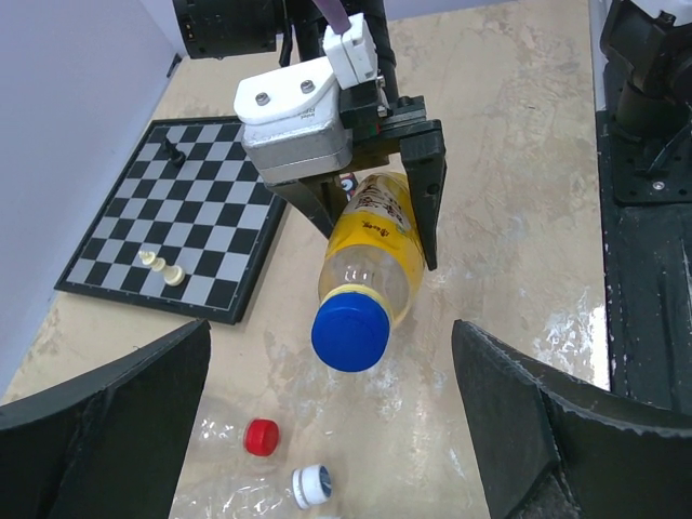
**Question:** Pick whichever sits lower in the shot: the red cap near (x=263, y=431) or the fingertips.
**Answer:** The red cap near (x=263, y=431) is lower in the shot.

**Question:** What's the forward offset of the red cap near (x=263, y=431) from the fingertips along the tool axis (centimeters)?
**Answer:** Estimated 5.8 centimeters.

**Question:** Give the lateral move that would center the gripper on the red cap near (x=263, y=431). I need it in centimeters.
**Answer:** From here, 7.2 centimeters left.

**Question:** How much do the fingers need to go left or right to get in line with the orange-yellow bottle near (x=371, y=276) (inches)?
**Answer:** My estimate is 0.7 inches right.

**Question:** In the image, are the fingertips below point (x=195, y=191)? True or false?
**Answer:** True.

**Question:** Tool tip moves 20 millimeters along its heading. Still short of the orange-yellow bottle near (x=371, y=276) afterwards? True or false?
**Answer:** true

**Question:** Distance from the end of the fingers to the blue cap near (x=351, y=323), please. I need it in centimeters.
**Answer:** The gap is 1.2 centimeters.

